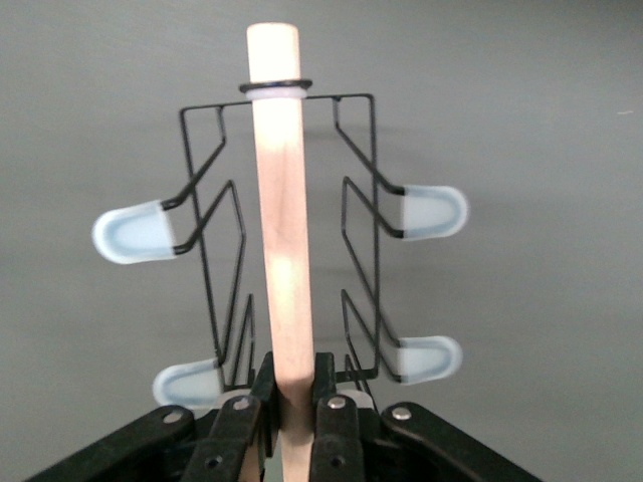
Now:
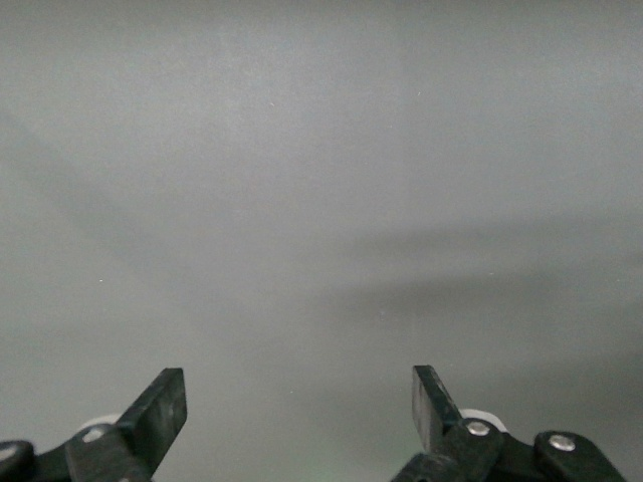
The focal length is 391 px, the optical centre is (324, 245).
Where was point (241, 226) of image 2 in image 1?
[61, 200]
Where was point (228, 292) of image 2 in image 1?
[41, 277]
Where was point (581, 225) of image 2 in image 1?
[464, 263]
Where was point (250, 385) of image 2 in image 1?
[67, 385]
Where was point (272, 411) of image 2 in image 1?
[93, 415]
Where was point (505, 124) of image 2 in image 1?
[401, 135]
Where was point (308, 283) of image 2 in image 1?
[145, 281]
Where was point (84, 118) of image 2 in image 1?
out of view
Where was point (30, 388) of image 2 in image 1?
out of view
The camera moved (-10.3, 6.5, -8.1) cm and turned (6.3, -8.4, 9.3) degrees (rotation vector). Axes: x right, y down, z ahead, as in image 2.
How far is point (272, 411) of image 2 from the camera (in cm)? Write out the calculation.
Same point in image 1: (93, 415)
Lens distortion: small
With the camera's turn undone = (93, 415) rotated by (-6.3, 8.4, -9.3) degrees = (186, 486)
Parallax in x = 186 - 272 = -86 px
Pixels from centre = 186 - 324 = -138 px
Depth = (focal length · move right - pixels from centre · move ahead) / parallax = (391 · (-10.3) - (-138) · (-8.1)) / (-86) = (-4027.3 - 1117.8) / (-86) = -5145.1 / (-86) = 59.8 cm
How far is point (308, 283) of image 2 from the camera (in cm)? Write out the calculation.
Same point in image 1: (145, 281)
Lens distortion: small
With the camera's turn undone = (145, 281) rotated by (-6.3, 8.4, -9.3) degrees = (219, 345)
Parallax in x = 219 - 308 = -89 px
Pixels from centre = 219 - 324 = -105 px
Depth = (focal length · move right - pixels from centre · move ahead) / parallax = (391 · (-10.3) - (-105) · (-8.1)) / (-89) = (-4027.3 - 850.5) / (-89) = -4877.8 / (-89) = 54.8 cm
